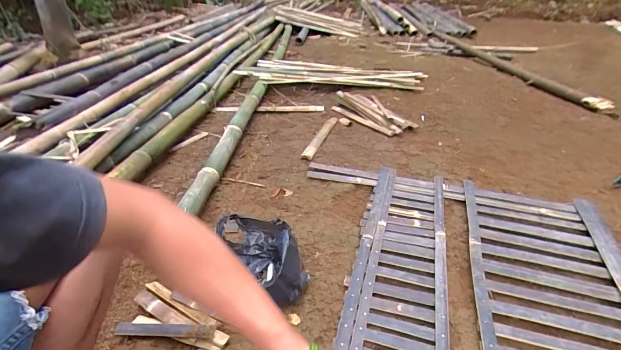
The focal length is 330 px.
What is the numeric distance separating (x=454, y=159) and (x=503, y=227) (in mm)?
388

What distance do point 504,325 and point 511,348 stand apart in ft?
0.159

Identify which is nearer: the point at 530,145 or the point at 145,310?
the point at 145,310

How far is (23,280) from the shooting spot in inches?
10.55

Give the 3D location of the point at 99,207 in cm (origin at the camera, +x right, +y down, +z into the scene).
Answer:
(-18.6, 2.9, 29.1)

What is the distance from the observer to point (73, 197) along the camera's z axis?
0.903ft

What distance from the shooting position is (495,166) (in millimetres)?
1218

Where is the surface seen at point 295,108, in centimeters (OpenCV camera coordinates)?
(-7.4, -32.9, 165.8)

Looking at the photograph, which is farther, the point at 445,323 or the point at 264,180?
the point at 264,180

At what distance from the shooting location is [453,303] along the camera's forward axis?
0.731m

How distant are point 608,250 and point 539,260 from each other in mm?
181

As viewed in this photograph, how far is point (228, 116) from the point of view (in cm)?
158.0

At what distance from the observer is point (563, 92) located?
73.87 inches

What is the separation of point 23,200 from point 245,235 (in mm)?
560

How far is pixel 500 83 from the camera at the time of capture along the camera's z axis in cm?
208.2

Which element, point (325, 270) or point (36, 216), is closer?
point (36, 216)

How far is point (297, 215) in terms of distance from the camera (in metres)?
0.988

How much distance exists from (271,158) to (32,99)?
1293 mm

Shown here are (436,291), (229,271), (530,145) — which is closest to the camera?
(229,271)

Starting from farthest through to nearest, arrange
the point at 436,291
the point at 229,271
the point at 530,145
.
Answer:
the point at 530,145
the point at 436,291
the point at 229,271

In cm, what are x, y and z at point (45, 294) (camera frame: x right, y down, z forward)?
(-30.9, 13.9, 38.4)

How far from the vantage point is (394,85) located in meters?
1.834

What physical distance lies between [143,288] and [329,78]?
149.9cm
